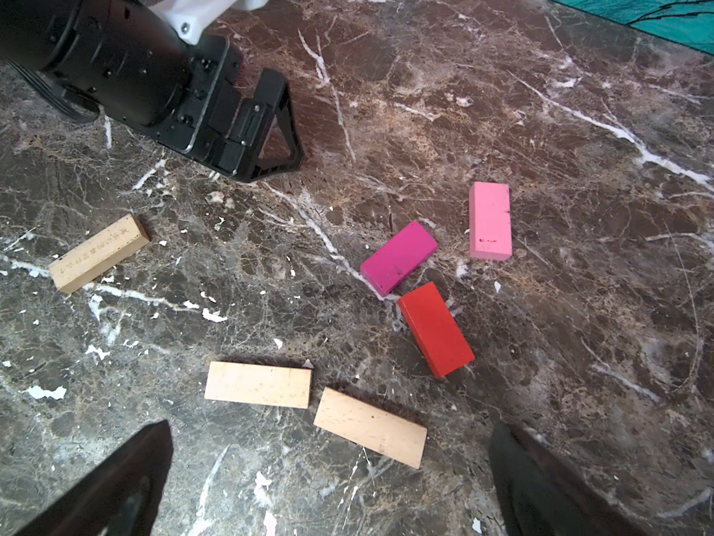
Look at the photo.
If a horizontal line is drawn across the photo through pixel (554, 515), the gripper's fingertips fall above it.
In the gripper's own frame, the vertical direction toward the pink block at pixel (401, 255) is down.
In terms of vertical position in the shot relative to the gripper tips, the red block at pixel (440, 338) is further up.
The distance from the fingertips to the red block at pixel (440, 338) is 17 cm.
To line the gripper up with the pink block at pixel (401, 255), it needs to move 6 cm right.
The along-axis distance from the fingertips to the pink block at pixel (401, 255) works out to 17 cm.
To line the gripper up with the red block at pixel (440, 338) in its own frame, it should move 8 cm right and 7 cm down.
